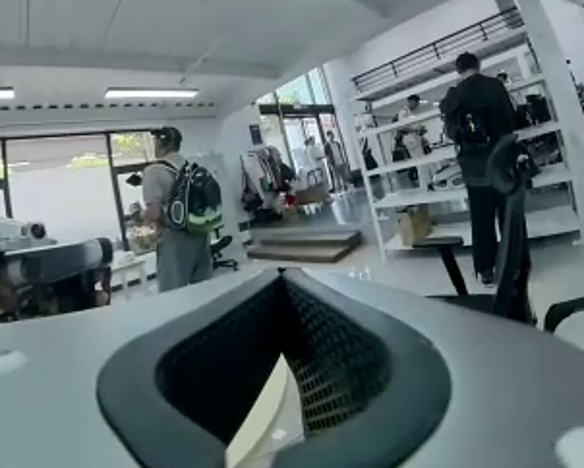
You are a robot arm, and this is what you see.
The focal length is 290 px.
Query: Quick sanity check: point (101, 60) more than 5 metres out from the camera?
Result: nope
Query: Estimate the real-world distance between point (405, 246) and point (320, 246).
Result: 1.40 metres
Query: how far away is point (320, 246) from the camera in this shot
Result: 4.21 metres
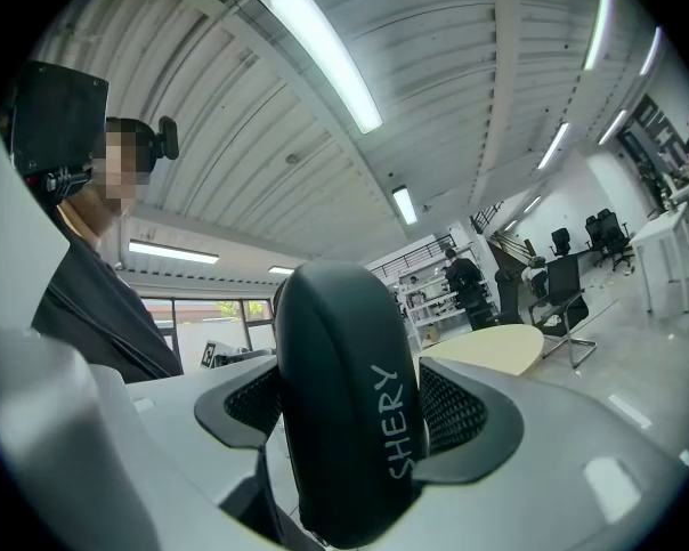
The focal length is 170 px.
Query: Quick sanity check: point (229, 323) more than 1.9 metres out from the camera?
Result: yep
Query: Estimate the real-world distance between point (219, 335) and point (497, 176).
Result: 7.19 metres
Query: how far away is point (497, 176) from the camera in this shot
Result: 2.64 metres
